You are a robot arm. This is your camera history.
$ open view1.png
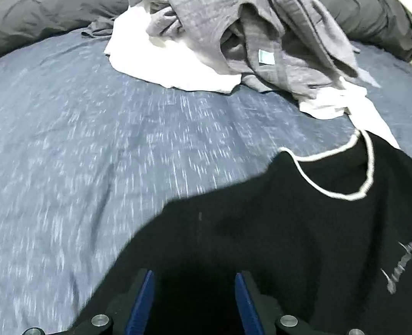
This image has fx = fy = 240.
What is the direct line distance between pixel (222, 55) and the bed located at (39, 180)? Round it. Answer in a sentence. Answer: From pixel (222, 55) to the bed located at (39, 180) it is 28 centimetres.
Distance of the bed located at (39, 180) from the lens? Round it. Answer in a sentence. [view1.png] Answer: Measured from the camera, the bed located at (39, 180) is 20 centimetres away.
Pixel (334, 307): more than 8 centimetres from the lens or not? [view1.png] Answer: yes
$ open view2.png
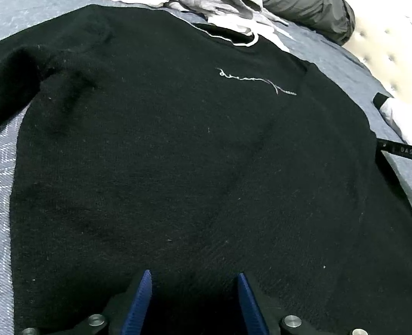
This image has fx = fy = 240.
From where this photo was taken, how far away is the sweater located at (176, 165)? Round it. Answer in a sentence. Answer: The distance from the camera to the sweater located at (176, 165) is 14 centimetres.
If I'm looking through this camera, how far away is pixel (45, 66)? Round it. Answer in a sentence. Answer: The distance between the lens and pixel (45, 66) is 12 centimetres.
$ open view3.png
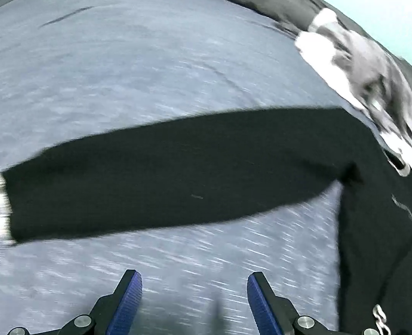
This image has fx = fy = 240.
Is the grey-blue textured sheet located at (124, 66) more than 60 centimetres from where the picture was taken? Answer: no
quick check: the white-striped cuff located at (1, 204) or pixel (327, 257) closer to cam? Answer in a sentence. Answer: Comparing the white-striped cuff located at (1, 204) and pixel (327, 257), the smaller distance from the camera belongs to the white-striped cuff located at (1, 204).
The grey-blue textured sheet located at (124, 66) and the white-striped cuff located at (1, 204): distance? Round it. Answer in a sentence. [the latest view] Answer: The grey-blue textured sheet located at (124, 66) and the white-striped cuff located at (1, 204) sit about 23 centimetres from each other.
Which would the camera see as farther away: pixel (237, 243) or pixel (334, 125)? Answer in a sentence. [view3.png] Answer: Of pixel (237, 243) and pixel (334, 125), the one farther from the camera is pixel (334, 125).
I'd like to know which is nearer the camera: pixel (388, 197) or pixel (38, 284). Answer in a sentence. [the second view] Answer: From the camera's viewpoint, the closer of pixel (388, 197) and pixel (38, 284) is pixel (38, 284).
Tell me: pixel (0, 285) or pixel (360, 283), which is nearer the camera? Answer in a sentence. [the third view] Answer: When pixel (0, 285) and pixel (360, 283) are compared by distance to the camera, the closer is pixel (0, 285).
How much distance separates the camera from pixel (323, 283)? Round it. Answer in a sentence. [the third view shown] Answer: In camera coordinates, pixel (323, 283) has a depth of 21 centimetres.
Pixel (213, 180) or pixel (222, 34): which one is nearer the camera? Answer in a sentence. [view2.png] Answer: Weighing pixel (213, 180) against pixel (222, 34) for camera distance, the nearer is pixel (213, 180).
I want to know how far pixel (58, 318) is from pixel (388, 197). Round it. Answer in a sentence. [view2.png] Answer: Pixel (388, 197) lies at a distance from pixel (58, 318) of about 34 centimetres.
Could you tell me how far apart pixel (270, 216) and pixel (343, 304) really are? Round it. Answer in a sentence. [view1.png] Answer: As the crow flies, pixel (270, 216) to pixel (343, 304) is 10 centimetres.
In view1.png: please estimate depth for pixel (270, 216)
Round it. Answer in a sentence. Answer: Relative to the camera, pixel (270, 216) sits at a depth of 18 centimetres.
